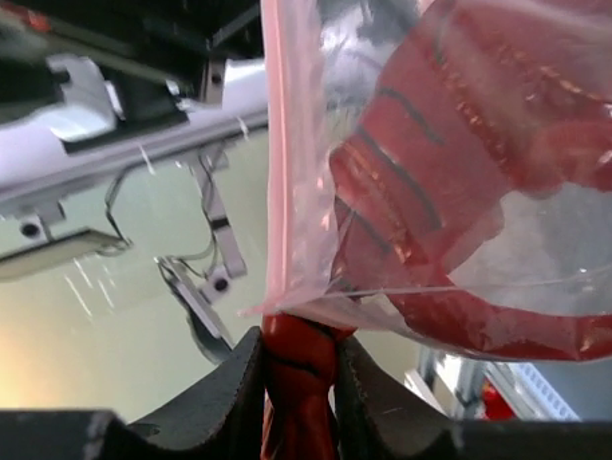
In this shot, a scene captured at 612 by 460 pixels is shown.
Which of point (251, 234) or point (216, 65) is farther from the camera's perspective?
point (251, 234)

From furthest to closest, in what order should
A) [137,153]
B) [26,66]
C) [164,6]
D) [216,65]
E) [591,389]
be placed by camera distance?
[137,153] > [591,389] > [26,66] > [216,65] > [164,6]

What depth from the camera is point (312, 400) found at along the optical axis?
11.8 centimetres

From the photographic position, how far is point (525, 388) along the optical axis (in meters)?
0.682

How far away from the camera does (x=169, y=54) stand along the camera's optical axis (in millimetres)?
194

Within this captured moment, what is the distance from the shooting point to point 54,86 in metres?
0.280

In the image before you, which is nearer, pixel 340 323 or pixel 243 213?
pixel 340 323

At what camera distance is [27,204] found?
0.741m

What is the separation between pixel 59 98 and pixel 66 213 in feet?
1.824

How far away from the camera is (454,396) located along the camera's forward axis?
86.3 centimetres

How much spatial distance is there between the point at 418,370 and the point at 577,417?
0.425 meters

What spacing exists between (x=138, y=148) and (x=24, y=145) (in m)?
0.150

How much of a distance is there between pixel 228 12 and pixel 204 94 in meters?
0.037

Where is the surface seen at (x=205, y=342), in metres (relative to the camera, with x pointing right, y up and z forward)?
(-0.122, -0.134, 0.616)

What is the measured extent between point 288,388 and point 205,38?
13.1 cm

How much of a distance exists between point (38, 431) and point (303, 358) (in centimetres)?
9.0

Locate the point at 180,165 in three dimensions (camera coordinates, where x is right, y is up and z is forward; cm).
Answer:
(-19.9, 10.3, 81.6)

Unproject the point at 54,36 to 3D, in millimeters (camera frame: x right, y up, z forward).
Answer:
(-79, 61, 163)

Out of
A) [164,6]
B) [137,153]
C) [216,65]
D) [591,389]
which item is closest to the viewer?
[164,6]

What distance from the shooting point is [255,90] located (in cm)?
77.2

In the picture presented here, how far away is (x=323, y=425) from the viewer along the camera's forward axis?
0.115 metres

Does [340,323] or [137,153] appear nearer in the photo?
[340,323]

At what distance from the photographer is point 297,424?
115 millimetres
